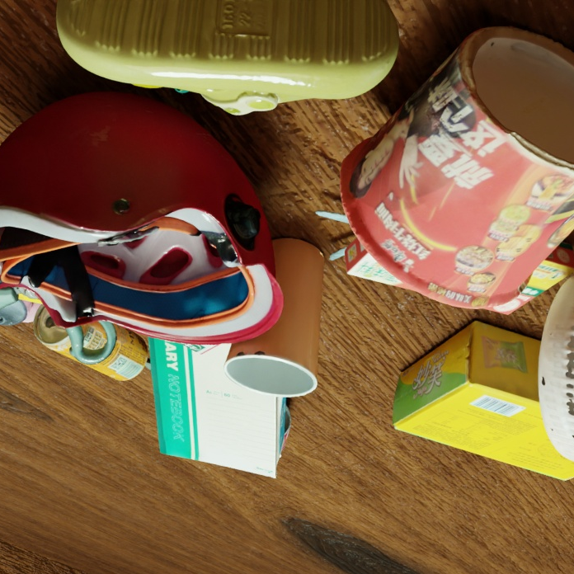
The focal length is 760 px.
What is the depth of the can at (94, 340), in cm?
81.6
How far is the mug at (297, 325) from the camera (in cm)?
65.3
